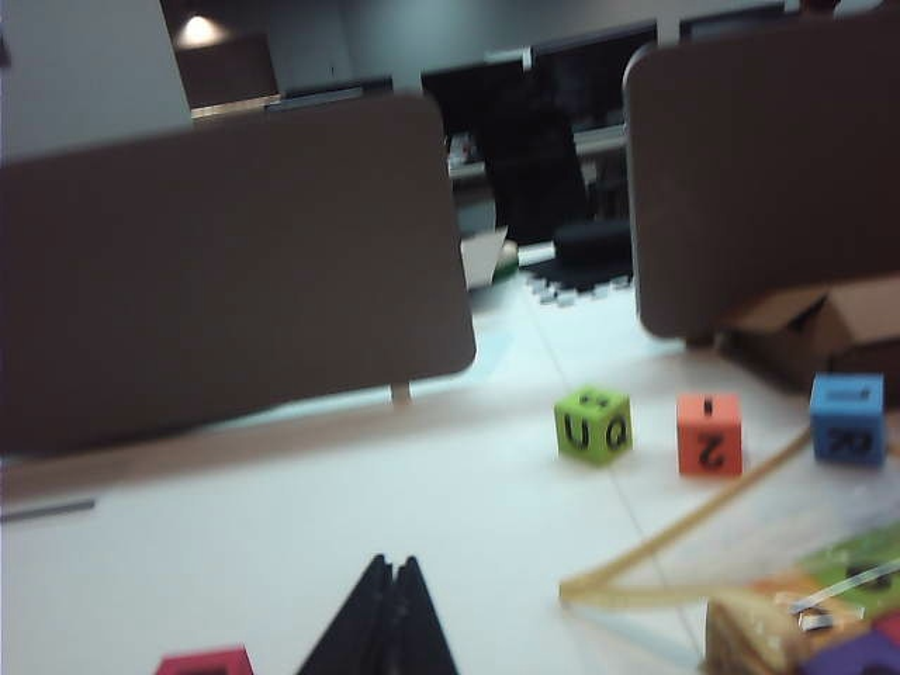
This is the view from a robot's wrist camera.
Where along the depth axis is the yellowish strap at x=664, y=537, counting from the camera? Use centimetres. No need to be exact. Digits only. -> 48
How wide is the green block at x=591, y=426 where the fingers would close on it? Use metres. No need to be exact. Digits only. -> 0.07
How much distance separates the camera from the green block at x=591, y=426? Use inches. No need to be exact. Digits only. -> 23
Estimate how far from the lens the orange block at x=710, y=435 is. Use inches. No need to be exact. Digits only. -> 21
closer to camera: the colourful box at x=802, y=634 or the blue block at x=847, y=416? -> colourful box
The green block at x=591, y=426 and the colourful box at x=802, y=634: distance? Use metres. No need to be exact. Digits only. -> 0.28
